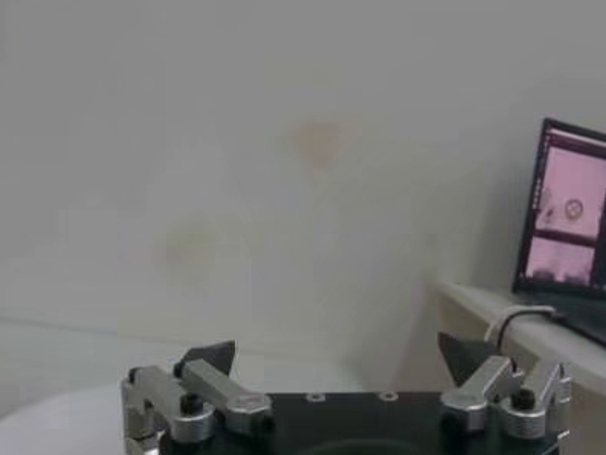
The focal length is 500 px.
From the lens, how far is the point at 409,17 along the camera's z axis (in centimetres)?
71.7

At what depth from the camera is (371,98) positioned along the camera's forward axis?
724mm

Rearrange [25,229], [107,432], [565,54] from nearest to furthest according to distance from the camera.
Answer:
[107,432]
[25,229]
[565,54]

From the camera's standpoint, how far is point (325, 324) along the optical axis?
76.2 centimetres

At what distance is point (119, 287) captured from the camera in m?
0.707

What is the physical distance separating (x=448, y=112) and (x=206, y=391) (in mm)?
670

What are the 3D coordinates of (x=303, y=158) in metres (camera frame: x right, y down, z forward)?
(0.000, -0.099, 0.722)

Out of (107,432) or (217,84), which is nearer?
(107,432)

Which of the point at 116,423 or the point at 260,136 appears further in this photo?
the point at 260,136

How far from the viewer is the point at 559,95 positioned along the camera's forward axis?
76.9 centimetres

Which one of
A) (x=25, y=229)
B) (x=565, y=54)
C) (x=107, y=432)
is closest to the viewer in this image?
(x=107, y=432)

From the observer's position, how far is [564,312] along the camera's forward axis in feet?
2.002

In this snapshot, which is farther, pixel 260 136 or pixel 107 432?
pixel 260 136

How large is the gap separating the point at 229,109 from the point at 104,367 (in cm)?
36.8

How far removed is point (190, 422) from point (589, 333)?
0.537 metres

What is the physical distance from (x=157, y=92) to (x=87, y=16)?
12.9 cm

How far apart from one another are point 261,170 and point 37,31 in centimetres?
34.2

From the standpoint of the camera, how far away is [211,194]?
2.328 feet

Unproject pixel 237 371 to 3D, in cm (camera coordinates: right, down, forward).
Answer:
(-8.7, 19.1, 66.7)

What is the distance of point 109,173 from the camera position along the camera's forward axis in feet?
2.251

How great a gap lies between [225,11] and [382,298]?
0.468 m

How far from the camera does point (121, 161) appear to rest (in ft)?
2.251

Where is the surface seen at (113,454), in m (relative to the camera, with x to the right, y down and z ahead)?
(-0.167, 0.200, 0.444)
